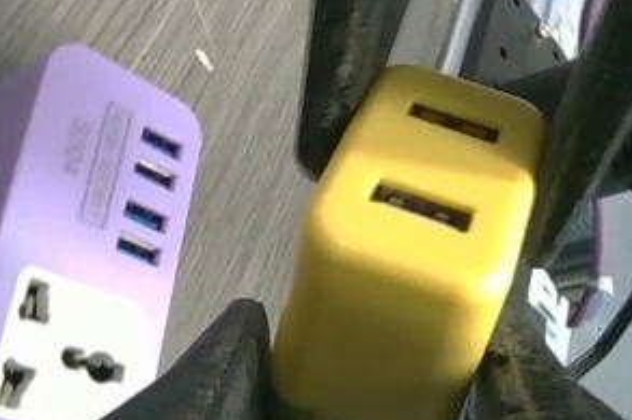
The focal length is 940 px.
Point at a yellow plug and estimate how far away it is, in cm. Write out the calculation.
Position in the image: (421, 210)
Endpoints: (303, 239), (501, 305)
Span in the image = sqrt((501 - 303)**2 + (305 - 239)**2) = 209 px
Physical span ~ 2.4 cm
Depth = focal length * physical span / span in the image = 940 * 2.4 / 209 = 10.8 cm
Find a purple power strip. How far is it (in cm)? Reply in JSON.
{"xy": [33, 354], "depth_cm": 20.5}
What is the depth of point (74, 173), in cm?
22.4
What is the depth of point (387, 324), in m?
0.110
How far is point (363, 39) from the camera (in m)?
0.118
